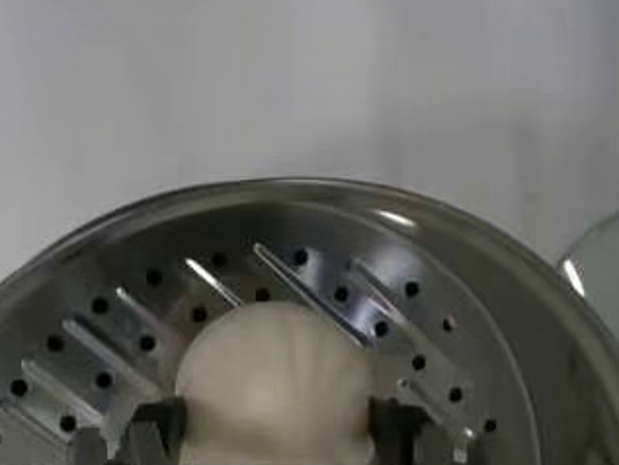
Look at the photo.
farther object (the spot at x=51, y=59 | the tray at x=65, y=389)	the spot at x=51, y=59
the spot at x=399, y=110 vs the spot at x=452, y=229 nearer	the spot at x=452, y=229
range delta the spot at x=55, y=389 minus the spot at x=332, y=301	-0.038m
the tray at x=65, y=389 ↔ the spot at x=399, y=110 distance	0.296m
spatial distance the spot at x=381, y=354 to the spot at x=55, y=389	0.144m
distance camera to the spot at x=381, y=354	0.296m
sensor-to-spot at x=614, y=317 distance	0.513m
